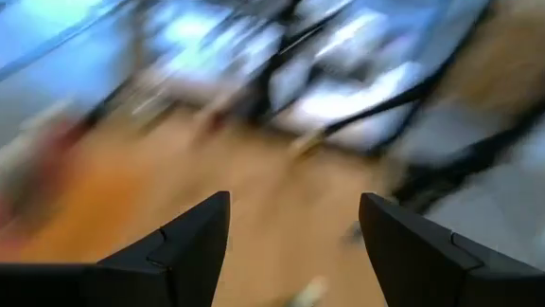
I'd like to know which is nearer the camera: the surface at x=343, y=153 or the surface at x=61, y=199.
surface at x=61, y=199

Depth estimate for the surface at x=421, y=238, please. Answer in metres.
0.072

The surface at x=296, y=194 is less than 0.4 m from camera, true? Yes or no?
no

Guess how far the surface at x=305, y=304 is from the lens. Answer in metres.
0.498

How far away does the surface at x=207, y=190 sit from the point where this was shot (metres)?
0.667

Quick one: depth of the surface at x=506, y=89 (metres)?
2.933

